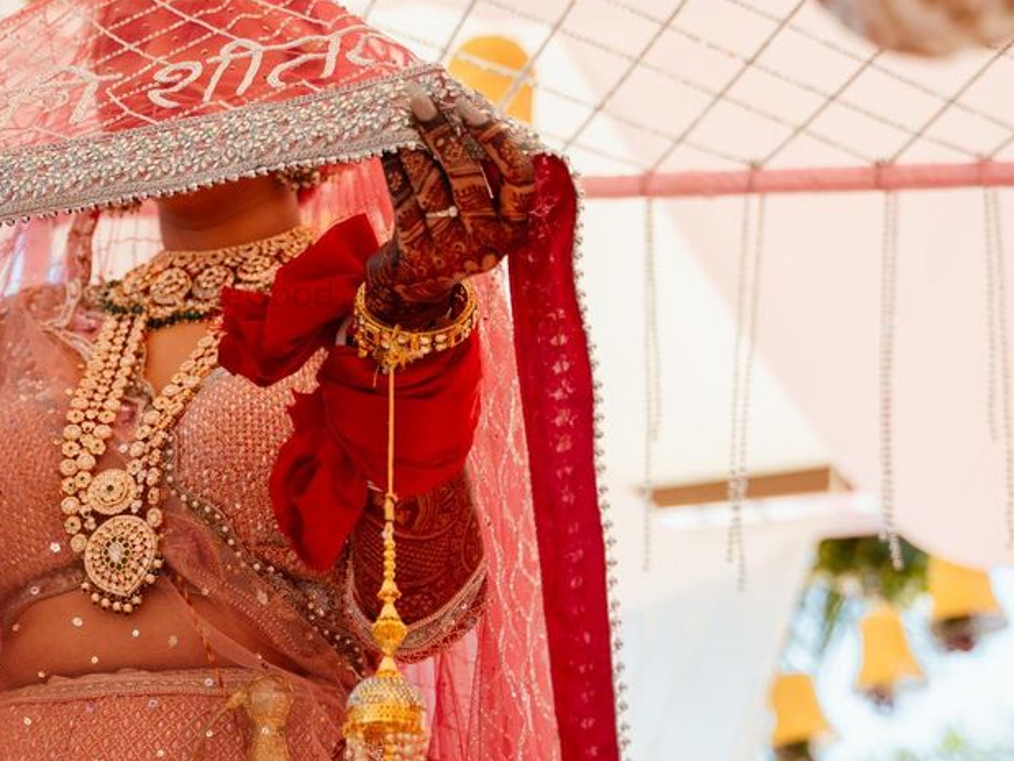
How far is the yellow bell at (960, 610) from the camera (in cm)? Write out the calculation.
Endpoints: (965, 565), (965, 653)
True size ~ 29.0 cm
Size in the image = 653 - 565 = 88 px
Focal length ~ 2260 px
Depth = focal length * true size / size in the image = 2260 * 29.0 / 88 = 744.8 cm
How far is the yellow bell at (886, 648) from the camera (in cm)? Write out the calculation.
Endpoints: (887, 603), (887, 706)
True size ~ 35.4 cm
Size in the image = 706 - 603 = 103 px
Depth = focal length * true size / size in the image = 2260 * 35.4 / 103 = 776.7 cm
